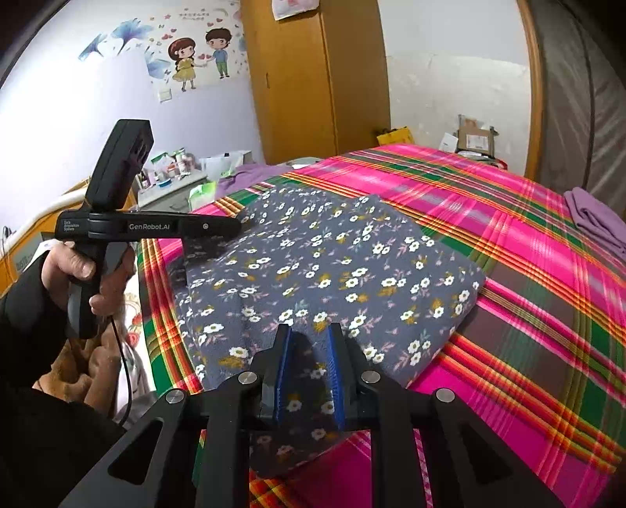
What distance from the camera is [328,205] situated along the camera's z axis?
213 mm

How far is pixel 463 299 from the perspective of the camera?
13.1 centimetres

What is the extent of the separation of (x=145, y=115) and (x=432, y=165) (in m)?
1.659

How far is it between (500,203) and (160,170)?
1608 mm

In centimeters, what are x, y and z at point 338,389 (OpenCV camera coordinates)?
(0.9, 4.1, 7.3)

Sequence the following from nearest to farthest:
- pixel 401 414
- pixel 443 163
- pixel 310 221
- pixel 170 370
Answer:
1. pixel 401 414
2. pixel 170 370
3. pixel 310 221
4. pixel 443 163

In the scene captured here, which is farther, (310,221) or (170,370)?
(310,221)

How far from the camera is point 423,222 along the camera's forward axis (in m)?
0.259

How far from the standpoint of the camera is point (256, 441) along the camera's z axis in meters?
0.087

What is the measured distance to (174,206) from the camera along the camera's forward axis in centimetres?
108.3

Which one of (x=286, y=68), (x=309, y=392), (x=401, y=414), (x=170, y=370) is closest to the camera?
(x=401, y=414)

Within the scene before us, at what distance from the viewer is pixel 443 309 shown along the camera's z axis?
0.127m

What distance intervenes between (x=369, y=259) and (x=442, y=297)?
2.19 inches

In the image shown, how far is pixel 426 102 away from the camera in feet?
3.639

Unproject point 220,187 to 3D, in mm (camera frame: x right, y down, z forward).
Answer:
(-284, -251, 683)

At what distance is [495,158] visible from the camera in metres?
0.954

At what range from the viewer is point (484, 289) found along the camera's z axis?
0.546ft

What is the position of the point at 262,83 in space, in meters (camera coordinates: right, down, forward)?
(-0.308, -1.152, 1.153)

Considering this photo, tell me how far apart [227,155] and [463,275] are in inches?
70.49

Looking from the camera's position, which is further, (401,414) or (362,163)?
(362,163)

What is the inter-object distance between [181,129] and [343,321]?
1.750 meters

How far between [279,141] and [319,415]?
1574 millimetres

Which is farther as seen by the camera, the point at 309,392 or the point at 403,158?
the point at 403,158
